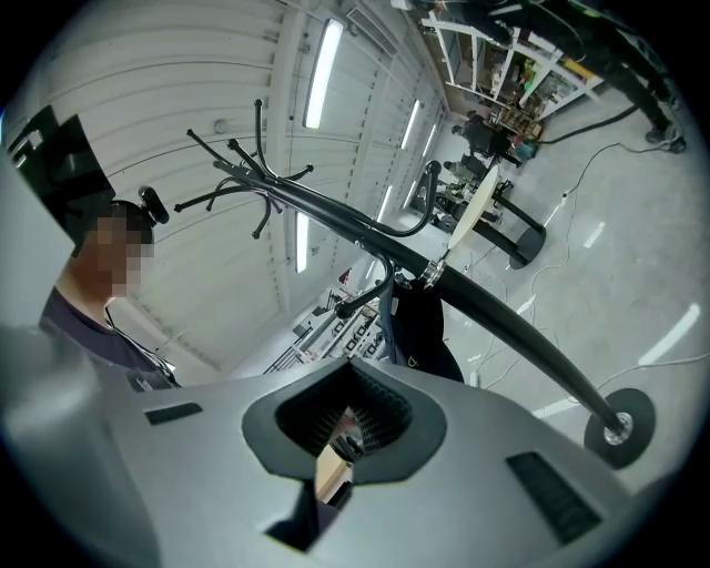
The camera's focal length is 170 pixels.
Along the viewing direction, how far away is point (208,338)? ~79.8 in.
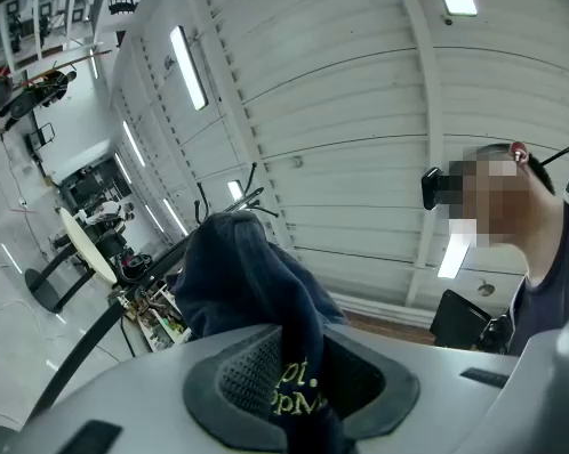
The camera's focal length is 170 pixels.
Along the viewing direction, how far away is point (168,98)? ~91.8 in.
